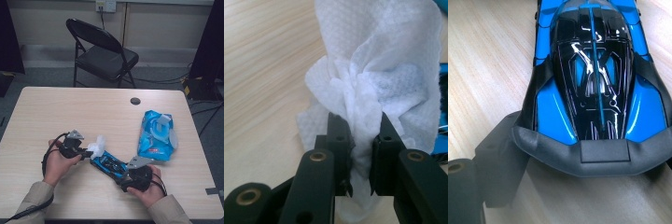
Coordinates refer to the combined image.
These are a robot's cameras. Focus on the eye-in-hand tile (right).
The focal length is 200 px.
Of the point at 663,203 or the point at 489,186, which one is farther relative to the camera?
the point at 663,203

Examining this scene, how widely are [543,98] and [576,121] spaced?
18mm

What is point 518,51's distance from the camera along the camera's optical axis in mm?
147

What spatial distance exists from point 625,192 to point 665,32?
4.82 inches

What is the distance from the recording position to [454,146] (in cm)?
11.5

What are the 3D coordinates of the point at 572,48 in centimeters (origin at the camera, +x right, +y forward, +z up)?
(0.6, 9.8, 3.1)

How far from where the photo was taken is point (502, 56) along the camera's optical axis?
146 mm

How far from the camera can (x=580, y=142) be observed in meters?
0.073

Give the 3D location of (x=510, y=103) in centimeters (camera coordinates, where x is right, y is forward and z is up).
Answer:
(-2.9, 12.5, 0.5)

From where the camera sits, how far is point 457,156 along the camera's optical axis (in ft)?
0.364

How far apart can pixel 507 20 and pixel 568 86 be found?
4.20 inches

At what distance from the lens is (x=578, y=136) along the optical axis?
82 mm

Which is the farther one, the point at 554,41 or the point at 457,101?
the point at 457,101

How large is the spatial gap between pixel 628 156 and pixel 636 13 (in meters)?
0.097

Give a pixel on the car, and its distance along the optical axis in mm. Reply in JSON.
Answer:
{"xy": [593, 70], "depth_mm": 92}

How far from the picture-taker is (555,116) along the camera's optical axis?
0.282ft

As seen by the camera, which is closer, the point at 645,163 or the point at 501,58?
the point at 645,163

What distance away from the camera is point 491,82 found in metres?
0.135
